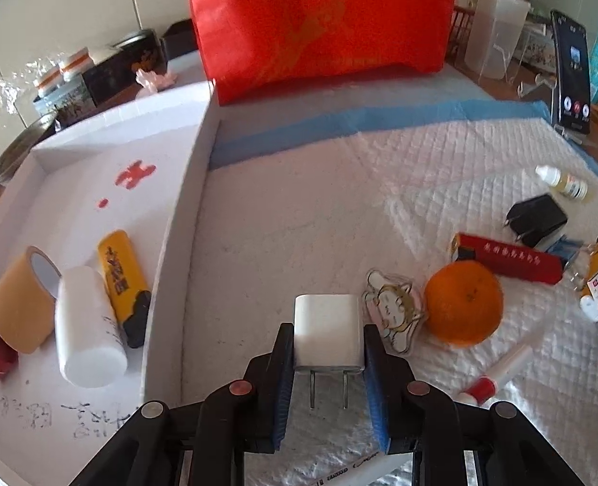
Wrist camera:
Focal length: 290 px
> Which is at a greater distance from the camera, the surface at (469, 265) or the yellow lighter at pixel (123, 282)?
The farther one is the yellow lighter at pixel (123, 282).
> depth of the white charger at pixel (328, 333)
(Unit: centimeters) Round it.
Approximately 11 centimeters.
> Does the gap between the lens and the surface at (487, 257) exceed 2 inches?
Yes.
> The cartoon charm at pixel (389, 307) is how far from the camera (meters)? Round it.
It's about 0.13 meters away.
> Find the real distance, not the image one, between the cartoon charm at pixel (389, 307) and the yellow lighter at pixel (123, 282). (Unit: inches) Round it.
They're about 6 inches apart.
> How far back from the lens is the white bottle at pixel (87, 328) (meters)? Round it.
Somewhere near 0.11 meters.
